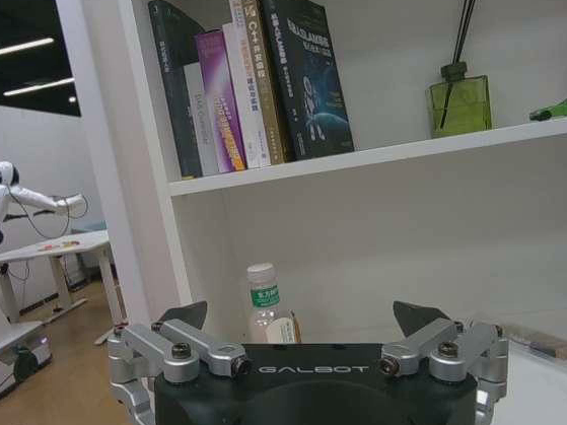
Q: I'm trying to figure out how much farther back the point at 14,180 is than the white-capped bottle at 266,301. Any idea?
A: 2.06 meters
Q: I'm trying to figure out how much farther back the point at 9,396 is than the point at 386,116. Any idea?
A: 1.66 meters
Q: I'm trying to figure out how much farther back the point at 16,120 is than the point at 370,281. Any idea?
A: 3.62 meters
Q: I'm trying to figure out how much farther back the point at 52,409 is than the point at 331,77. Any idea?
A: 1.48 meters
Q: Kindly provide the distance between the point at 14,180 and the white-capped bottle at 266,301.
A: 2.74 meters
